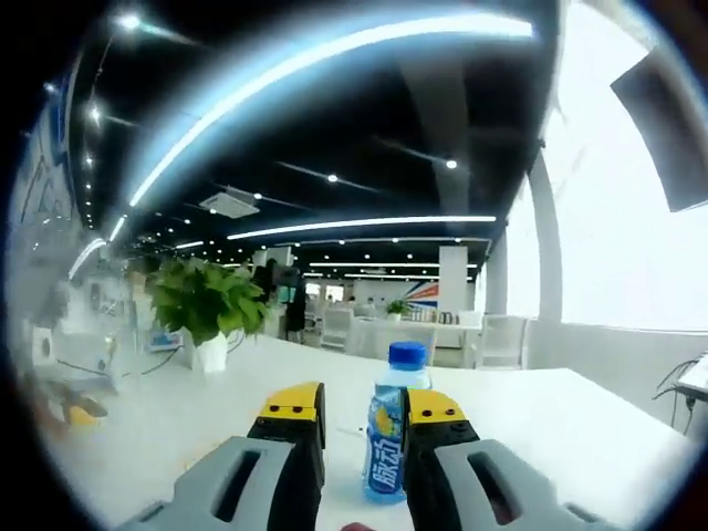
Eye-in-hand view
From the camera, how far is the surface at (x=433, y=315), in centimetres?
about 359.2 cm
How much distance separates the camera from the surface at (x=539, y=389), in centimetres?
about 50.8 cm
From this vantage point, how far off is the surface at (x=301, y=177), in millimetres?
about 3267 mm
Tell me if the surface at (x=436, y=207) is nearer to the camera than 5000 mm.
yes
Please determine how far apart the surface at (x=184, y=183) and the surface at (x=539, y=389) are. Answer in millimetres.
about 4854 mm
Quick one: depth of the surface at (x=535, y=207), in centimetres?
about 228.3 cm
